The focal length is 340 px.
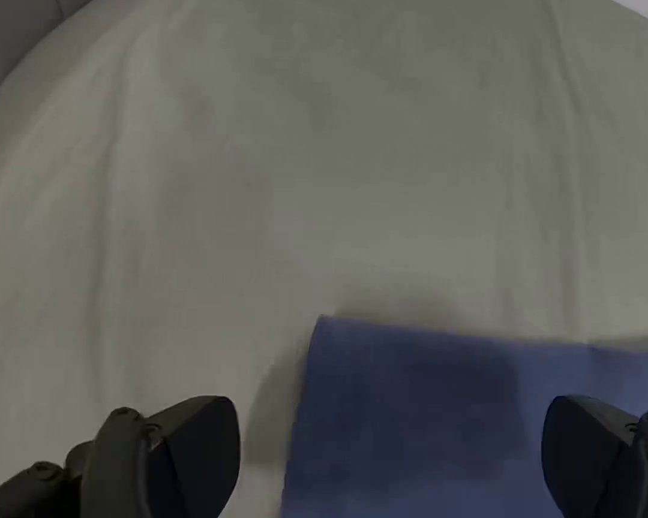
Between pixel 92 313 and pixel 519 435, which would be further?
pixel 92 313

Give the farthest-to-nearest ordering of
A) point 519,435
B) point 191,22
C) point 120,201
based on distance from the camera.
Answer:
point 191,22 > point 120,201 > point 519,435

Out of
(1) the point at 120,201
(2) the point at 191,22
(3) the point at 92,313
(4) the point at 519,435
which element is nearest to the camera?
(4) the point at 519,435

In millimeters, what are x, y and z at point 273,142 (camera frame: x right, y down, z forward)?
(-26, -57, 164)

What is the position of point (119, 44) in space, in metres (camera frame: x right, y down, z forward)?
(-0.198, -0.189, 0.241)

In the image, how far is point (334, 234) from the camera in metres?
0.138

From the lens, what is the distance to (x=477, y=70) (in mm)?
187

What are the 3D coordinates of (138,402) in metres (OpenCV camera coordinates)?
(-0.073, 0.054, 0.113)

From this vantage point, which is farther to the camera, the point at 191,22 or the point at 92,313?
the point at 191,22

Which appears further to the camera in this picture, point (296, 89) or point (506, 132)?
point (296, 89)

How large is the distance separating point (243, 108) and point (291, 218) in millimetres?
81

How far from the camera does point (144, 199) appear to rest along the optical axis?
15.4 centimetres

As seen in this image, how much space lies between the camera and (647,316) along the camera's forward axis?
10.9 centimetres

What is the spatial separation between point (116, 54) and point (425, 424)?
0.344 metres

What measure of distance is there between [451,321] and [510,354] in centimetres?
2.6

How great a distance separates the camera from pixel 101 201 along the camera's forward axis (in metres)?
0.157

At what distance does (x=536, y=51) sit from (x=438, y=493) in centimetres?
30.0

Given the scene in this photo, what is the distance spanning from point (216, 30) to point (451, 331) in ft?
0.888

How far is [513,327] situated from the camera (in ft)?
0.378

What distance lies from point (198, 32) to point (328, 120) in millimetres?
167

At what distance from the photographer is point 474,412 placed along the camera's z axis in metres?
0.104

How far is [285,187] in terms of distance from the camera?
150mm

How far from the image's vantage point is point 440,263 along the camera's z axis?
0.425 ft
